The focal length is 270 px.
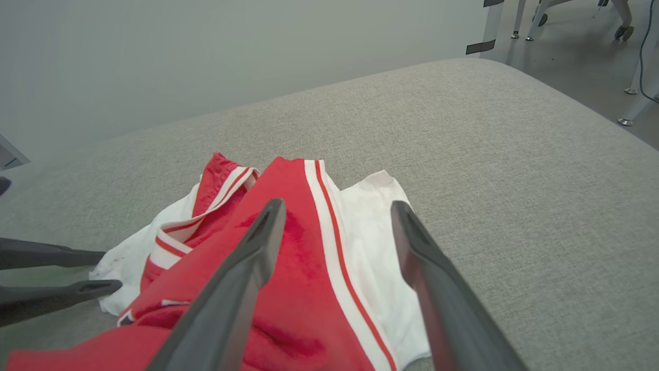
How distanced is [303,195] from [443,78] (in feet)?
0.929

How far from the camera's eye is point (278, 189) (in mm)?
190

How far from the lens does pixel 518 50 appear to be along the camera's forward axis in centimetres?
144.8

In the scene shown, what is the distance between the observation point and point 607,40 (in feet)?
4.424

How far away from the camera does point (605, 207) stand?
18.3 centimetres

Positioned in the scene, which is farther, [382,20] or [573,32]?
[573,32]

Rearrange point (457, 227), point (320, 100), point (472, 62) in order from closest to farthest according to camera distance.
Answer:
point (457, 227) < point (320, 100) < point (472, 62)

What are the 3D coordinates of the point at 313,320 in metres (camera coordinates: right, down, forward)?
(-0.008, 0.066, 0.130)

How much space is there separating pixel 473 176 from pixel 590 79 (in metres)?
1.488

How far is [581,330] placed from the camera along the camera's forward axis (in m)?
0.138

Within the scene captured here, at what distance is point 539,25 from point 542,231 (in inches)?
80.74

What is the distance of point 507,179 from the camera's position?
21.1cm

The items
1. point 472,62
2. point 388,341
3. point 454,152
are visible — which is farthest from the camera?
point 472,62

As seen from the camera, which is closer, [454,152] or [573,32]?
[454,152]

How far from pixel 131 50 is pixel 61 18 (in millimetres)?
122

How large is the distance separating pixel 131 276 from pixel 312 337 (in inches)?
6.27

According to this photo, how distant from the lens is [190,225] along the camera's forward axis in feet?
0.619

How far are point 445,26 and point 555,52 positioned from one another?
1307 millimetres

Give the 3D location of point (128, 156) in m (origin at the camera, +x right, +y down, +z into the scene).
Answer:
(-0.253, -0.036, 0.326)

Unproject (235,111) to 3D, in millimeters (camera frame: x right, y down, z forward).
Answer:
(-139, -110, 389)

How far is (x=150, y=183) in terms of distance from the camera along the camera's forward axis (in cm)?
27.2

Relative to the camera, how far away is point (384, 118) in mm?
294

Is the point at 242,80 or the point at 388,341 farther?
the point at 242,80
